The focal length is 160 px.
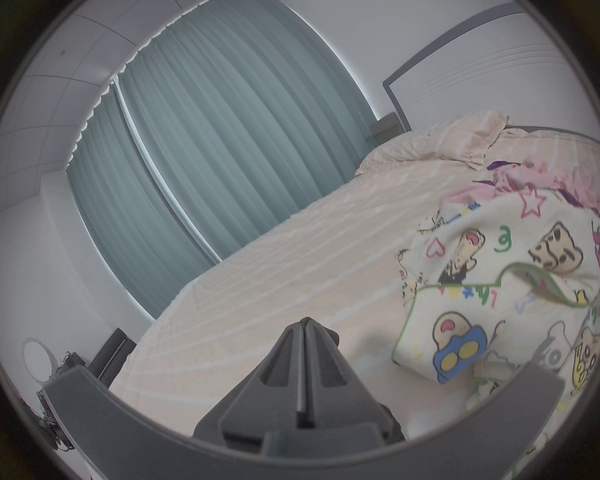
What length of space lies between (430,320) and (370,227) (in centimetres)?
28.6

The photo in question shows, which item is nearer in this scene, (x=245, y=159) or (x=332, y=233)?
(x=332, y=233)

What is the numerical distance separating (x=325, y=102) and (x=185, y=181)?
4.209 feet

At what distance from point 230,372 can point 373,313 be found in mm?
244

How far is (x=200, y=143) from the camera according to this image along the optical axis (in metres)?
1.027

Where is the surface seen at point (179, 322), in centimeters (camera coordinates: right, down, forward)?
(-47.6, 32.7, 50.8)

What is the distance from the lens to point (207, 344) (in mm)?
305

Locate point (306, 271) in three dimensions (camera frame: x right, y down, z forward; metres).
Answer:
(0.016, 0.069, 0.356)

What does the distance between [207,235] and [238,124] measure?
94.0 cm

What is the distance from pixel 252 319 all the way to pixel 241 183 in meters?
1.119

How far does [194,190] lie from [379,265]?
4.638 ft

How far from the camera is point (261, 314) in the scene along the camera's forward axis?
30.9cm

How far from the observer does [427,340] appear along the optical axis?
0.284 feet

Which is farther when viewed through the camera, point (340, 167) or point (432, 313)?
point (340, 167)

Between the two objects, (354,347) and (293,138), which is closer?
(354,347)

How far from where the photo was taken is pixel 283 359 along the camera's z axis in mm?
60

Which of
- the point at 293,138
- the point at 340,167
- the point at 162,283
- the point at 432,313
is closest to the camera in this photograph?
the point at 432,313

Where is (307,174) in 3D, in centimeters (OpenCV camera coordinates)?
(6.4, -50.8, 120.7)

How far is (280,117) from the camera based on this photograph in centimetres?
103.1

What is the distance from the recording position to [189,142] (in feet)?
3.314

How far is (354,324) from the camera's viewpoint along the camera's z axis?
0.603ft

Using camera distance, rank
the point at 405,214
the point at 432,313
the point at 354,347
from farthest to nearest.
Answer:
the point at 405,214 → the point at 354,347 → the point at 432,313

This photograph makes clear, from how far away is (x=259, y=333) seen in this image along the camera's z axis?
260mm
